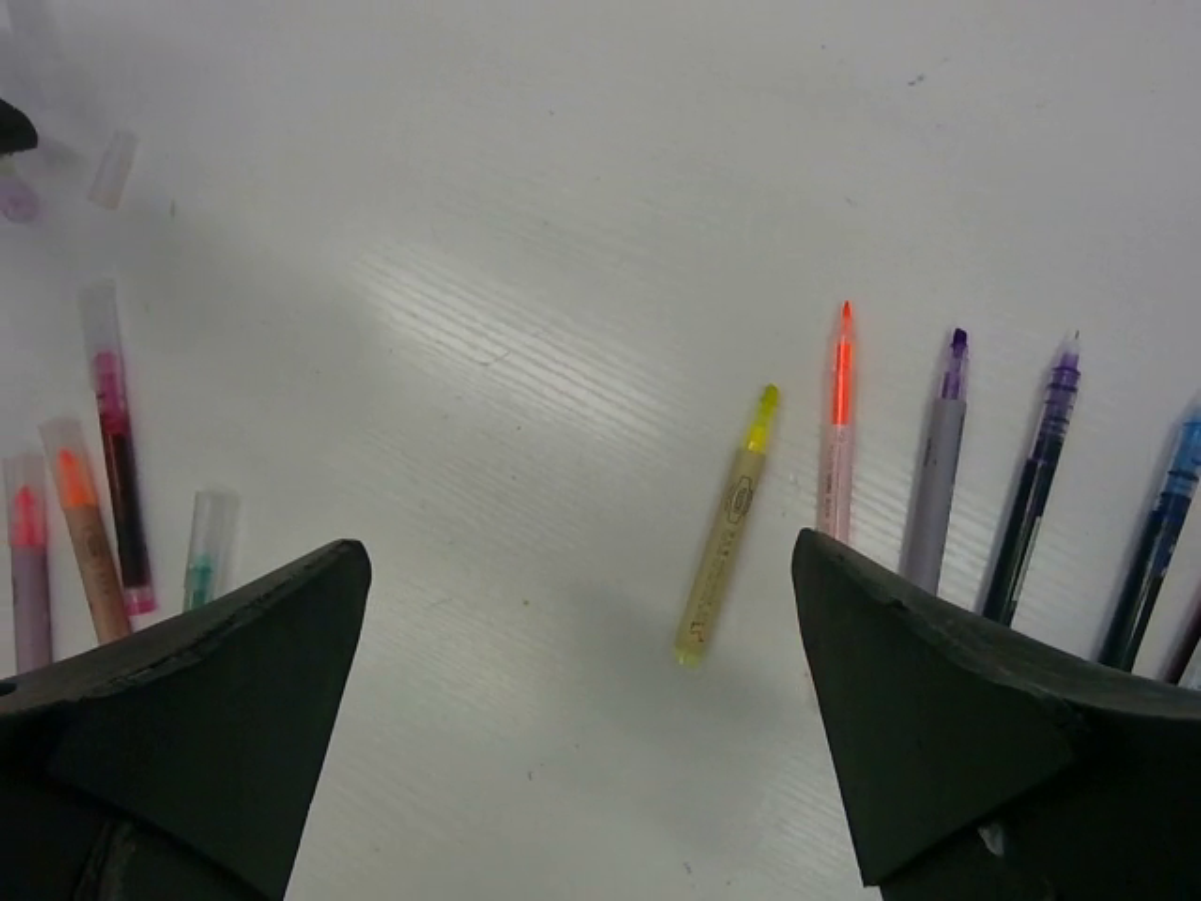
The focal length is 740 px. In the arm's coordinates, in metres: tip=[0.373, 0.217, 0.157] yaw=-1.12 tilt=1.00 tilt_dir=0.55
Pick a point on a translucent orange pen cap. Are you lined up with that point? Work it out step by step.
Translucent orange pen cap: pixel (60, 432)
Where the gripper would land if lowered straight down: (642, 547)
Offset right in the picture ≈ -0.249 m
Offset up in the picture ≈ 0.050 m
Picture right, in the arm's axes = (cos(yaw), sin(yaw)) = (cos(-1.12), sin(-1.12)) = (0.436, -0.900)
Picture up, in the arm's axes = (-sin(yaw), cos(yaw)) = (0.900, 0.436)
Move = offset right · picture right + offset up · picture up = -0.249 · (0.436, -0.900) + 0.050 · (0.900, 0.436) = (-0.064, 0.246) m
Target = tip + move = (0.373, 0.217) + (-0.064, 0.246) = (0.309, 0.463) m
Distance to move = √((-0.064)² + 0.246²) = 0.254 m
Lined up (within 0.02 m)? 0.254 ≥ 0.02, so no
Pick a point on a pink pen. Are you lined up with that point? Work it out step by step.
Pink pen: pixel (98, 299)
Where the gripper would land if lowered straight down: (642, 547)
Offset right in the picture ≈ -0.233 m
Offset up in the picture ≈ 0.107 m
Picture right, in the arm's axes = (cos(yaw), sin(yaw)) = (cos(-1.12), sin(-1.12)) = (0.436, -0.900)
Picture up, in the arm's axes = (-sin(yaw), cos(yaw)) = (0.900, 0.436)
Move = offset right · picture right + offset up · picture up = -0.233 · (0.436, -0.900) + 0.107 · (0.900, 0.436) = (-0.005, 0.256) m
Target = tip + move = (0.373, 0.217) + (-0.005, 0.256) = (0.368, 0.473) m
Distance to move = √((-0.005)² + 0.256²) = 0.256 m
Lined up (within 0.02 m)? 0.256 ≥ 0.02, so no
